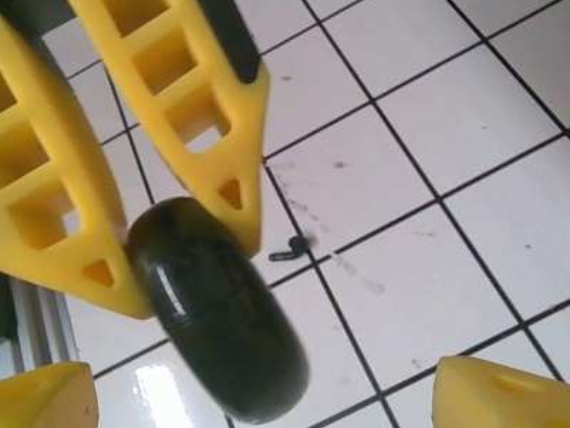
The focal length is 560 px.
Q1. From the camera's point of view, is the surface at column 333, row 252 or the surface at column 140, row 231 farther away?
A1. The surface at column 333, row 252.

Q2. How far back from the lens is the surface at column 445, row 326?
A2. 376 mm.

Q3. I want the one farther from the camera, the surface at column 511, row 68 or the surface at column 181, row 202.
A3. The surface at column 511, row 68.

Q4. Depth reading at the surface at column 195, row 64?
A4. 101 mm.

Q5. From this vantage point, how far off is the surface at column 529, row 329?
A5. 363 mm.

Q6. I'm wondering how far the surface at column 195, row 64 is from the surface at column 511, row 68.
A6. 391 mm.

